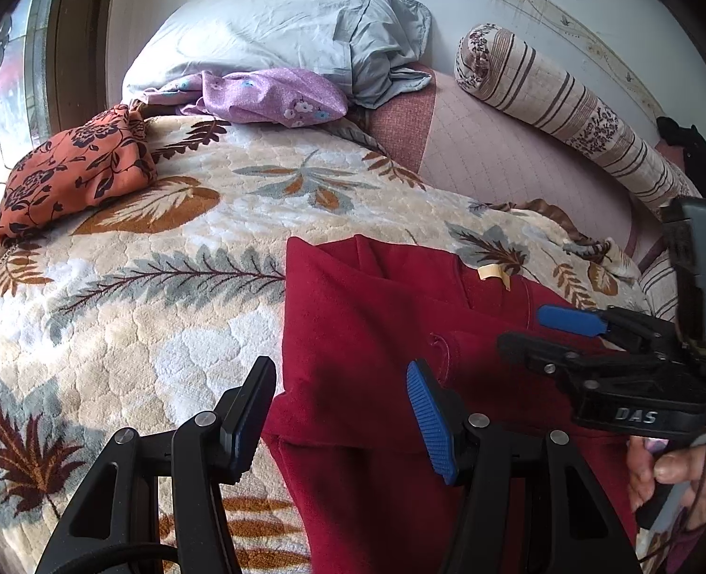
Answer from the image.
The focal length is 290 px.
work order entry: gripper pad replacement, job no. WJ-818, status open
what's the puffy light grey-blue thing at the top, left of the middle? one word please pillow
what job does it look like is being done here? it looks like someone is using grippers to fold a garment.
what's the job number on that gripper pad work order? the job number is WJ-818.
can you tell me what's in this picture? a dark red garment lies on a leaf-patterned cover, with black and blue grippers in front and some cloths and cushions behind.
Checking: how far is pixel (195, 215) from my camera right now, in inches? 9.8 inches
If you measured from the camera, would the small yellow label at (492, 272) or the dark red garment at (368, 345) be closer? the dark red garment
